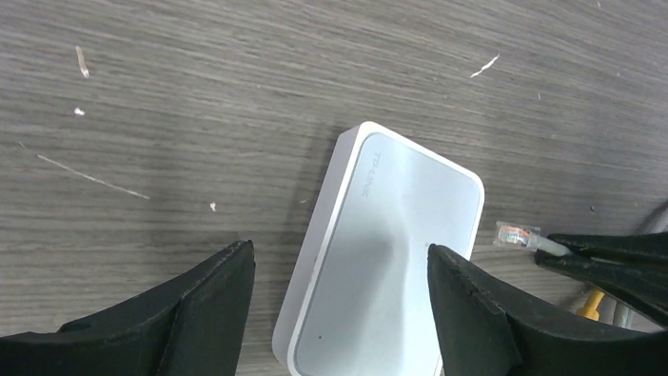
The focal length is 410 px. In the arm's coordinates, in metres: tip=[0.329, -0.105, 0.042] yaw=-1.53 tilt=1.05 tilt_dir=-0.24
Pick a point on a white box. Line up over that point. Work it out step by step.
White box: pixel (401, 198)
Going straight down, the gripper lands at: (332, 255)
Gap right in the image ≈ 0.029 m
Gap up in the image ≈ 0.023 m
Image right, in the arm's axes = (cos(yaw), sin(yaw)) = (cos(-1.53), sin(-1.53)) = (0.041, -0.999)
Image up, in the arm's axes = (-sin(yaw), cos(yaw)) = (0.999, 0.041)
Move = gap right × image right + gap up × image up = 0.029 × (0.041, -0.999) + 0.023 × (0.999, 0.041) = (0.024, -0.028) m
Goal = tip + move = (0.329, -0.105) + (0.024, -0.028) = (0.353, -0.133) m
Length of the move = √(0.024² + (-0.028)²) = 0.037 m
Lined up before the move (within 0.02 m)? 0.037 ≥ 0.02, so no
